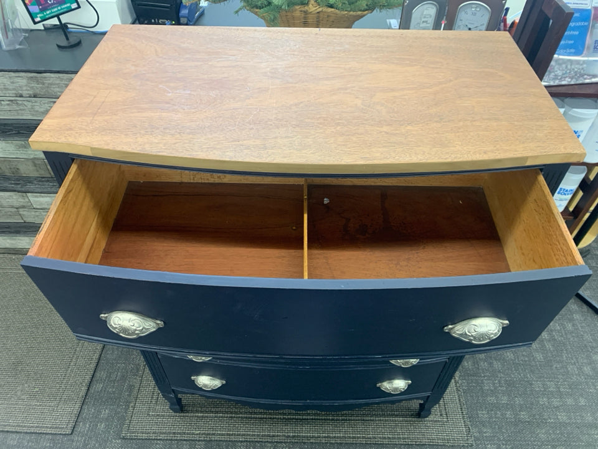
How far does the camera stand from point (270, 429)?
3.32ft

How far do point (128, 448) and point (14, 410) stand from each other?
0.30m

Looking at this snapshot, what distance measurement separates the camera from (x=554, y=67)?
92cm

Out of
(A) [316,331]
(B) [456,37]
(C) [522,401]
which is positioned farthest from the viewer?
(C) [522,401]

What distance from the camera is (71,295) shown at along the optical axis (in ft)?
1.86

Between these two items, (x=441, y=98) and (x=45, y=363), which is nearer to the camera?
(x=441, y=98)

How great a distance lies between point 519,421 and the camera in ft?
3.36

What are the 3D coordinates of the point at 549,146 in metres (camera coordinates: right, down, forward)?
(0.34, -0.11, 0.60)

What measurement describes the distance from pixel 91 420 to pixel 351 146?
89 centimetres

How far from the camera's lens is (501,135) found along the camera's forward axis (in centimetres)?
62

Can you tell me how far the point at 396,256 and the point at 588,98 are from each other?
600 mm

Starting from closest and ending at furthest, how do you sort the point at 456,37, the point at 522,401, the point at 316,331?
the point at 316,331 < the point at 456,37 < the point at 522,401

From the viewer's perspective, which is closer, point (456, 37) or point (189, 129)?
point (189, 129)

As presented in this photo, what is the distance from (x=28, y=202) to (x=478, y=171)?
1.12 meters

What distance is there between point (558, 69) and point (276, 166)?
2.34ft

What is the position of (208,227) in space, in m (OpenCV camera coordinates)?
(-0.18, 0.01, 0.85)

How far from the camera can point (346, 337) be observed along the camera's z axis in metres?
0.61

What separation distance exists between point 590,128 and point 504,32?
371 mm

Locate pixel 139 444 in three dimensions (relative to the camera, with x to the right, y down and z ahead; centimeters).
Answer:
(-36, 49, 98)

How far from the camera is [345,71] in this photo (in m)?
0.72

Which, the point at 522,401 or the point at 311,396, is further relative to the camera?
the point at 522,401

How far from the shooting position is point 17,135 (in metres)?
1.01

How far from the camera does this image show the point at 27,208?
3.89ft
